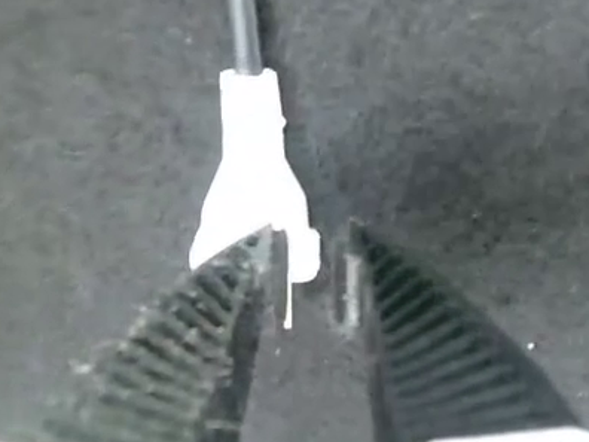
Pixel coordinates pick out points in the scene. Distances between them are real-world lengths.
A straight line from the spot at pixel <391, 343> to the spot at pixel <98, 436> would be 0.040m long.
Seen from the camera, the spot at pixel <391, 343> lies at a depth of 0.098m.
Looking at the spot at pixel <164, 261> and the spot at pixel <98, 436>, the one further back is the spot at pixel <164, 261>.
